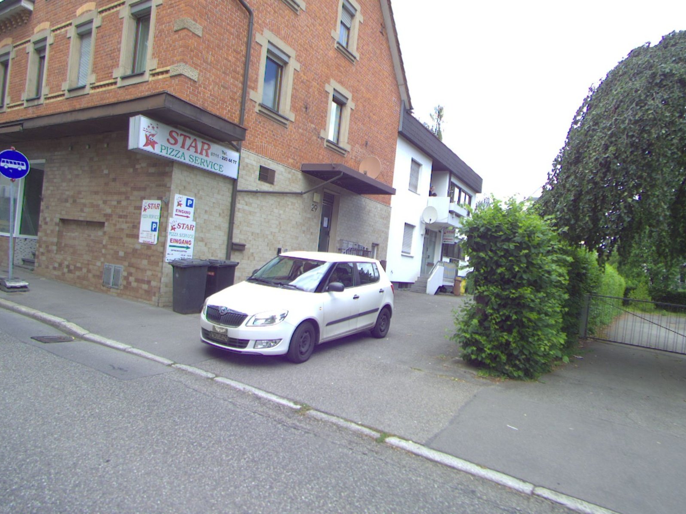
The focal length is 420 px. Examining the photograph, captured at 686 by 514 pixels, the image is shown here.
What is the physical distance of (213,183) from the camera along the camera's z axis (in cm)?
988

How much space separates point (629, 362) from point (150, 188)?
10587mm

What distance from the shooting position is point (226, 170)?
9959 millimetres

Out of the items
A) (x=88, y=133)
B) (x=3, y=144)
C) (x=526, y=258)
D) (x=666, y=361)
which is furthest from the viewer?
(x=3, y=144)

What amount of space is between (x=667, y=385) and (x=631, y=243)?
4.90 meters

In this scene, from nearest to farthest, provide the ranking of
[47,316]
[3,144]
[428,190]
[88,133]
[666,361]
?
[47,316] < [666,361] < [88,133] < [3,144] < [428,190]

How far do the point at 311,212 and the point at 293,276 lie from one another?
5.45m

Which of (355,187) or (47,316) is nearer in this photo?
(47,316)

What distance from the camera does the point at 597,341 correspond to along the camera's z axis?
11.0 meters

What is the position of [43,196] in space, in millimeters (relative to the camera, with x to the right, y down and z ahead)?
(-8219, -1604, 12035)

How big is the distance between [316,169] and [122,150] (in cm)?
482

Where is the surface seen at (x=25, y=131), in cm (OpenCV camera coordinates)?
(-810, -308, 1122)

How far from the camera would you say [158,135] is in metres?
8.49

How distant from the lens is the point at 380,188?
44.8ft

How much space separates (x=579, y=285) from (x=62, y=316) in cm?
1075

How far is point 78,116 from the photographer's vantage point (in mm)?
9589

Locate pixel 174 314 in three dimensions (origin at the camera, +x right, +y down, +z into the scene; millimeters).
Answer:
(-3314, 1098, 8465)

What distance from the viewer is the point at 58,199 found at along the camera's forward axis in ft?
37.9

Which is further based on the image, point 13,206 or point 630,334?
point 13,206

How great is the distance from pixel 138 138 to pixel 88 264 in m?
4.09

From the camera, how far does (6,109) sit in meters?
13.7

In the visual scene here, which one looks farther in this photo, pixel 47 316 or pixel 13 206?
pixel 13 206

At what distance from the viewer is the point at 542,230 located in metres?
5.67
